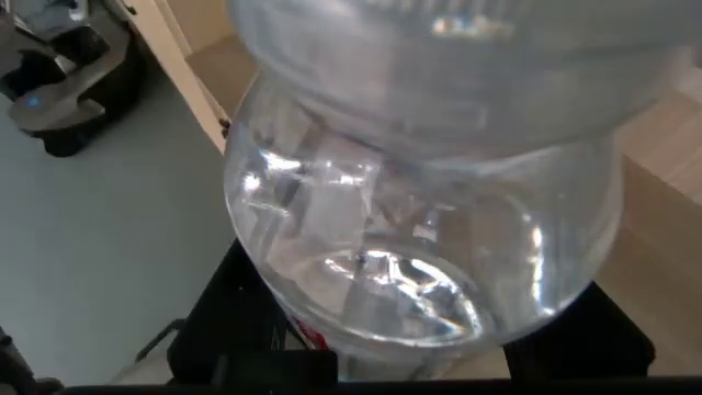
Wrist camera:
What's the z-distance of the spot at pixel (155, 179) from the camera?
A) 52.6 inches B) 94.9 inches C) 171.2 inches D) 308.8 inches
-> A
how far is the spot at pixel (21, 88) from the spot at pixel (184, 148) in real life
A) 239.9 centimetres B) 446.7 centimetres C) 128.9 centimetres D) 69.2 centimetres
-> D
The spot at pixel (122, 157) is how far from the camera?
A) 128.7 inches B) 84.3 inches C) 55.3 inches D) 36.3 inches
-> C
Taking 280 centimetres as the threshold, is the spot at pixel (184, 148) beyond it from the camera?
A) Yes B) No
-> B
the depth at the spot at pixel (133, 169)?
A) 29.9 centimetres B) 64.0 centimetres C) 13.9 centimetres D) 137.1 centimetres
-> D
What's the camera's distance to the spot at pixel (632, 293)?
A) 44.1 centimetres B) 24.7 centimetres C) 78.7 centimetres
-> A
